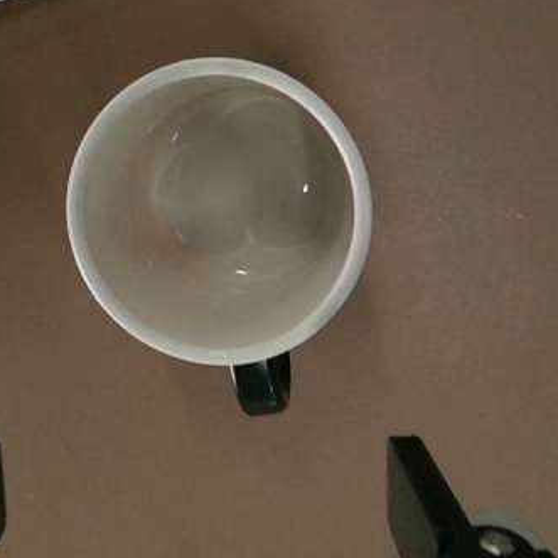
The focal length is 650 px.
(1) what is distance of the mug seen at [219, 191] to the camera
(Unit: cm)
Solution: 28.5 centimeters or so.
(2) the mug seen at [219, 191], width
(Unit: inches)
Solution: 3.8 inches
